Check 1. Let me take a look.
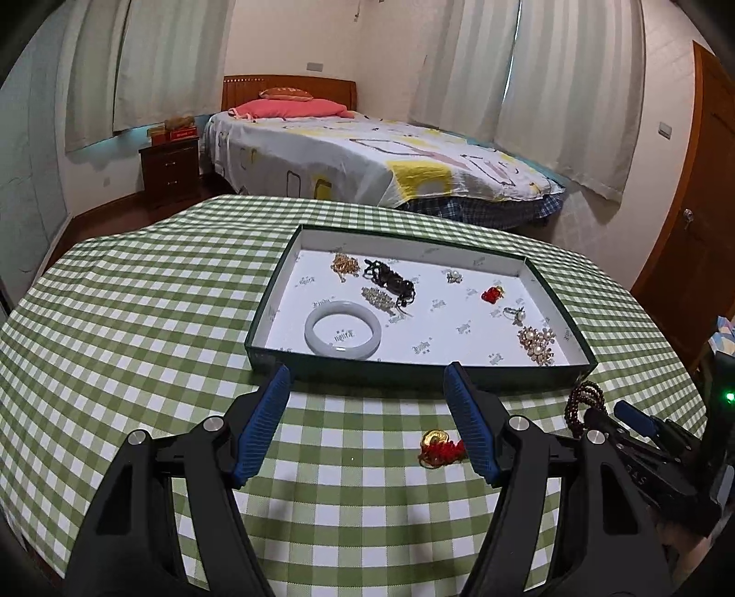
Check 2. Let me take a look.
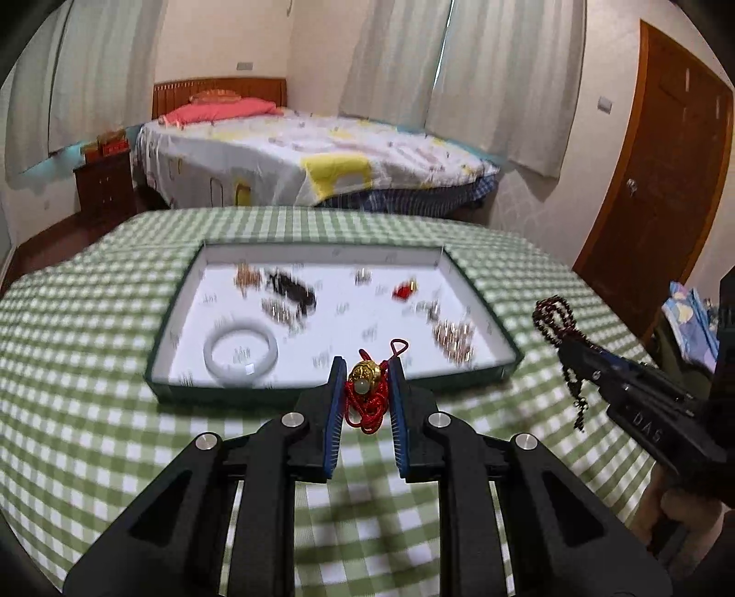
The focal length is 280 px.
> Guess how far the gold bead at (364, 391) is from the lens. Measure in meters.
About 0.113 m
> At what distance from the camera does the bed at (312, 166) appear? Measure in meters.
About 0.555 m
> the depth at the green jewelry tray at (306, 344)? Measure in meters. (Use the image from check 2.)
About 0.259 m
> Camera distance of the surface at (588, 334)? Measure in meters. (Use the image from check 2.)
About 0.348 m
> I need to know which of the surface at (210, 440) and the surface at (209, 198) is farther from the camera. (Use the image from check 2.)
The surface at (209, 198)
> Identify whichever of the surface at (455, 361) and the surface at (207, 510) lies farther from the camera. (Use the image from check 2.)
The surface at (455, 361)
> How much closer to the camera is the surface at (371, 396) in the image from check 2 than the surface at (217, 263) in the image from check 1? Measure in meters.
0.206 m
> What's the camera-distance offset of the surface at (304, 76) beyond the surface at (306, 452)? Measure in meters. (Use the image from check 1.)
About 1.811 m
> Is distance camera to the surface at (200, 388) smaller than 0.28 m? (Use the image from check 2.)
Yes
